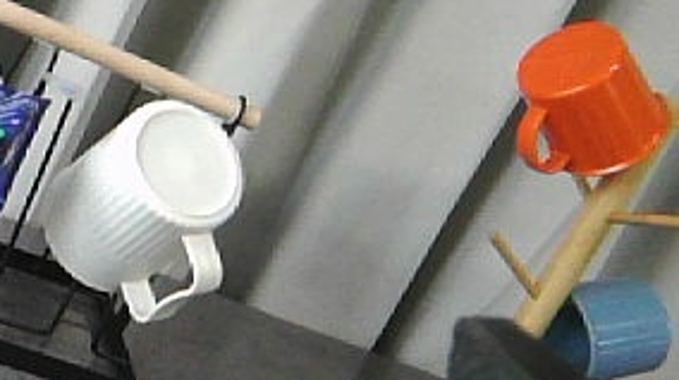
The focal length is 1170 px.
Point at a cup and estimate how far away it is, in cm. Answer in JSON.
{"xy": [137, 204], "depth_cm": 59.8}
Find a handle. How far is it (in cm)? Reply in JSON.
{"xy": [149, 309], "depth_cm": 65.1}
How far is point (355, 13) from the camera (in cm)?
84.3
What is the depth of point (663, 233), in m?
0.903
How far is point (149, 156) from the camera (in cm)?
60.7
